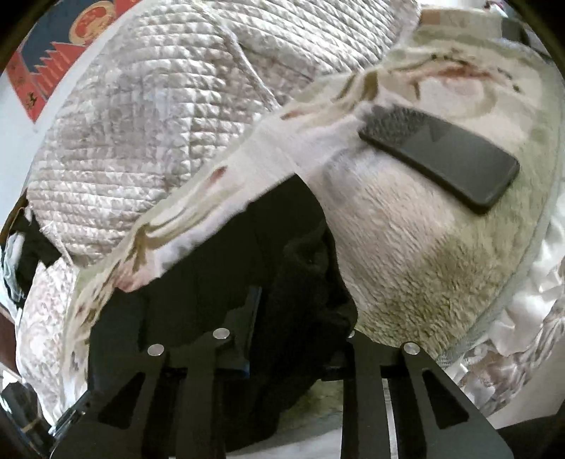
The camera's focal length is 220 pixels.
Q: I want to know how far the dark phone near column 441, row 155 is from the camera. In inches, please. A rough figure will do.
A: Close to 5 in.
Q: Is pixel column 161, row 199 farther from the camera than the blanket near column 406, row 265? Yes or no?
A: yes
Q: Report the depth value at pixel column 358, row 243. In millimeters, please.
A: Estimated at 138 mm.
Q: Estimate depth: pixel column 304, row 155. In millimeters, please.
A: Pixel column 304, row 155 sits about 234 mm away.
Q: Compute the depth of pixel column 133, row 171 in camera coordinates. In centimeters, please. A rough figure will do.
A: The camera is 44 cm from pixel column 133, row 171.
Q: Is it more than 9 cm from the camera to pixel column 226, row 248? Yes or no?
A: yes
